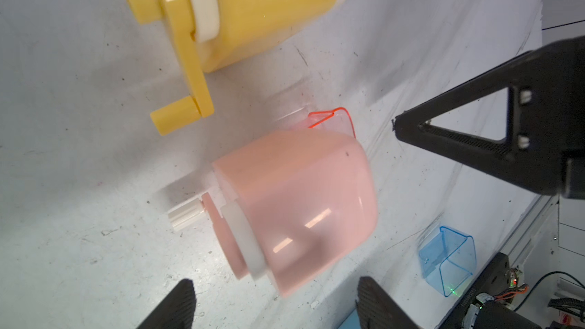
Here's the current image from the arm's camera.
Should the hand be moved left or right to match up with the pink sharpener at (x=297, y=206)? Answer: Right.
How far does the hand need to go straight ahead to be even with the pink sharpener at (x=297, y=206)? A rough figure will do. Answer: 1 centimeter.
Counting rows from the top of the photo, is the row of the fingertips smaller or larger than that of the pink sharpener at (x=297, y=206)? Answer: The row number is larger for the fingertips.
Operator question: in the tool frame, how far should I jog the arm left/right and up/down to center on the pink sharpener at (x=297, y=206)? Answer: Move 14 mm right and 30 mm up.
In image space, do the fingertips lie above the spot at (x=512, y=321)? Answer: Yes.
